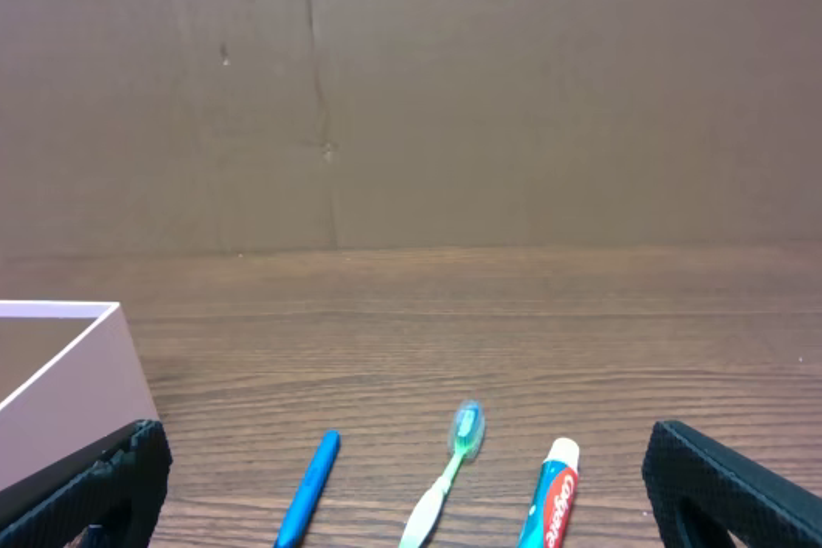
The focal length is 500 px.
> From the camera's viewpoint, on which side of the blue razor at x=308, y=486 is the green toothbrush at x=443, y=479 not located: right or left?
left
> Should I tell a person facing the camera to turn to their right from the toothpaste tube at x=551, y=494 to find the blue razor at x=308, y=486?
yes
